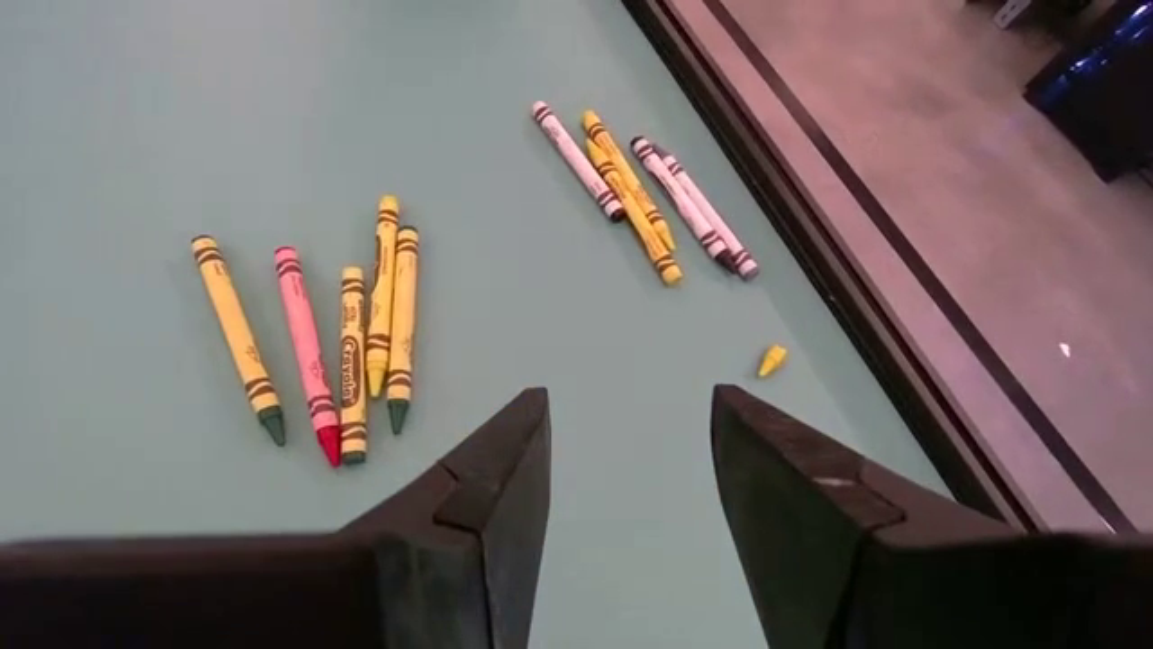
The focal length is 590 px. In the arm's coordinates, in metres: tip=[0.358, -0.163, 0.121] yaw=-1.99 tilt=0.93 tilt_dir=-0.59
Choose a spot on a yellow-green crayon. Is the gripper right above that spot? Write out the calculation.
Yellow-green crayon: at (399, 384)
Where the gripper would land: (525, 551)
Offset right in the picture ≈ -0.053 m
Offset up in the picture ≈ 0.056 m
Picture right, in the arm's axes = (cos(yaw), sin(yaw)) = (cos(-1.99), sin(-1.99)) = (-0.407, -0.913)
Picture up, in the arm's axes = (-sin(yaw), cos(yaw)) = (0.913, -0.407)
Move = offset right × picture right + offset up × picture up = -0.053 × (-0.407, -0.913) + 0.056 × (0.913, -0.407) = (0.073, 0.026) m
New position = tip + move = (0.358, -0.163) + (0.073, 0.026) = (0.431, -0.137) m
Length of the move = √(0.073² + 0.026²) = 0.077 m
Lined up (within 0.02 m)? 0.077 ≥ 0.02, so no
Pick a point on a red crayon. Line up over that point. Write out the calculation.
Red crayon: at (294, 294)
Where the gripper would land: (525, 551)
Offset right in the picture ≈ -0.099 m
Offset up in the picture ≈ 0.089 m
Picture right, in the arm's axes = (cos(yaw), sin(yaw)) = (cos(-1.99), sin(-1.99)) = (-0.407, -0.913)
Picture up, in the arm's axes = (-sin(yaw), cos(yaw)) = (0.913, -0.407)
Move = offset right × picture right + offset up × picture up = -0.099 × (-0.407, -0.913) + 0.089 × (0.913, -0.407) = (0.122, 0.054) m
New position = tip + move = (0.358, -0.163) + (0.122, 0.054) = (0.480, -0.109) m
Length of the move = √(0.122² + 0.054²) = 0.133 m
Lined up already (within 0.02 m)? 0.133 ≥ 0.02, so no
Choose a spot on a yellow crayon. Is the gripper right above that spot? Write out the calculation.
Yellow crayon: at (390, 210)
Where the gripper would land: (525, 551)
Offset right in the picture ≈ -0.070 m
Offset up in the picture ≈ 0.137 m
Picture right, in the arm's axes = (cos(yaw), sin(yaw)) = (cos(-1.99), sin(-1.99)) = (-0.407, -0.913)
Picture up, in the arm's axes = (-sin(yaw), cos(yaw)) = (0.913, -0.407)
Move = offset right × picture right + offset up × picture up = -0.070 × (-0.407, -0.913) + 0.137 × (0.913, -0.407) = (0.154, 0.008) m
New position = tip + move = (0.358, -0.163) + (0.154, 0.008) = (0.512, -0.155) m
Length of the move = √(0.154² + 0.008²) = 0.154 m
Lined up (within 0.02 m)? 0.154 ≥ 0.02, so no
